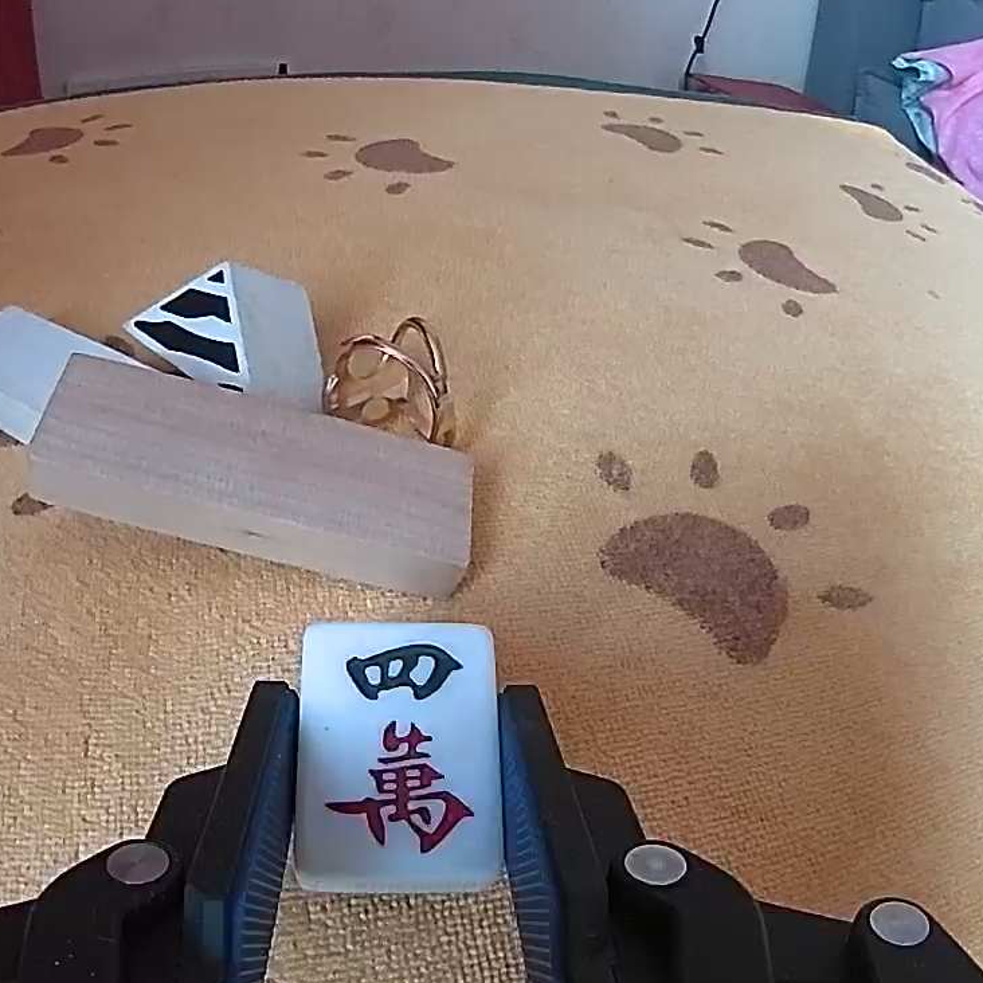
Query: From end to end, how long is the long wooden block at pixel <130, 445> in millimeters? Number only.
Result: 89
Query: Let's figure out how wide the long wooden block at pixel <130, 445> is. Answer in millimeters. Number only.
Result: 31
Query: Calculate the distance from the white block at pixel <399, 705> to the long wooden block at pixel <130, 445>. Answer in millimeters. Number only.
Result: 77
